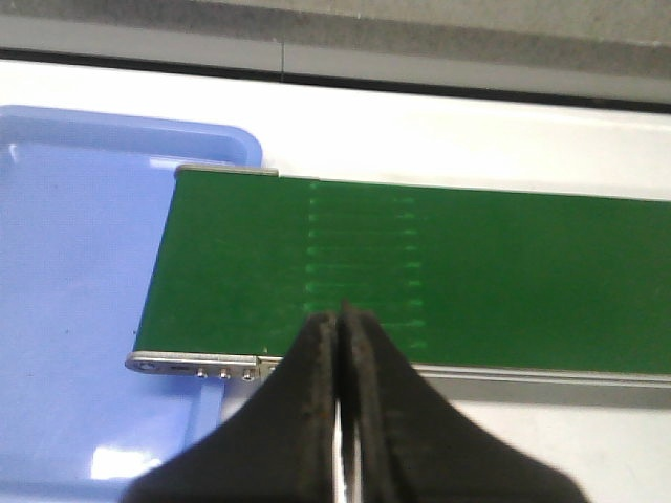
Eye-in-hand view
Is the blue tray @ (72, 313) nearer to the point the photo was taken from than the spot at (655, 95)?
yes
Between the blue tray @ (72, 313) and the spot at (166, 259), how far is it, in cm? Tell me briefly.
Measured point to point, the spot at (166, 259) and the blue tray @ (72, 313) are 9.9 cm apart.
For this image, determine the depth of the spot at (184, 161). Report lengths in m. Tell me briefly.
Seen from the camera, the spot at (184, 161) lies at a depth of 0.484 m.
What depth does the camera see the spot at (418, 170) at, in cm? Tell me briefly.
The distance from the camera to the spot at (418, 170) is 51.2 cm.
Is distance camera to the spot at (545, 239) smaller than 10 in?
no
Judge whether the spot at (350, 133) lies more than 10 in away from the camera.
yes
